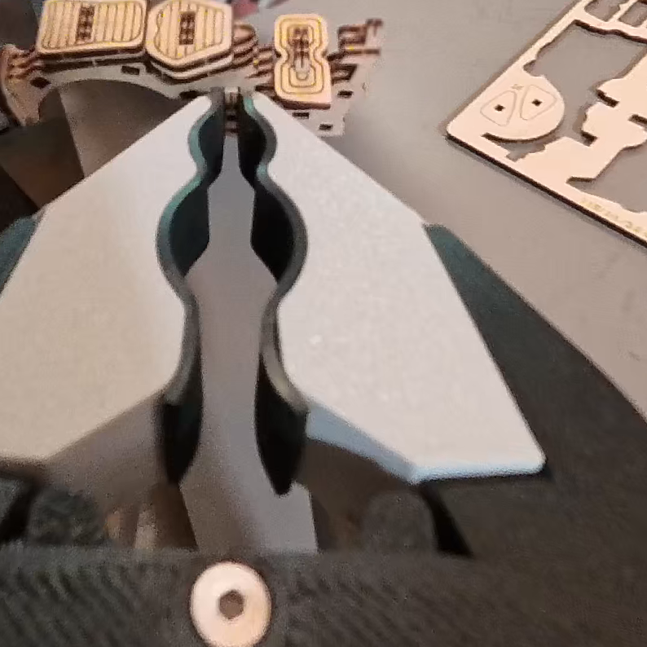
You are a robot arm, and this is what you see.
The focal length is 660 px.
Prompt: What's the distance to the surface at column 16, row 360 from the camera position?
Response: 73 mm

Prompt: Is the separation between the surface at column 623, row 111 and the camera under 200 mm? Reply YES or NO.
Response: NO

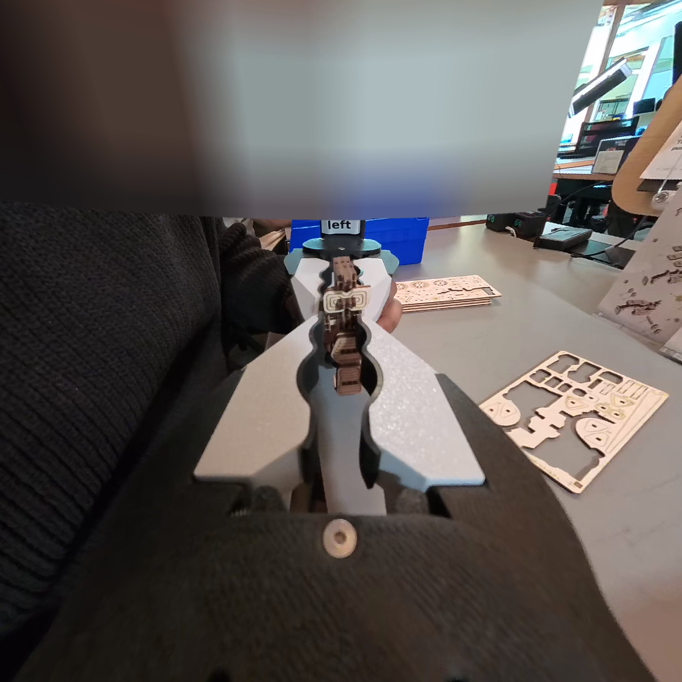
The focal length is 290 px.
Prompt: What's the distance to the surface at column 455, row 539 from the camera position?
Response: 50 mm

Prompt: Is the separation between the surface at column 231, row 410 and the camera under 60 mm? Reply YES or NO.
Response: NO

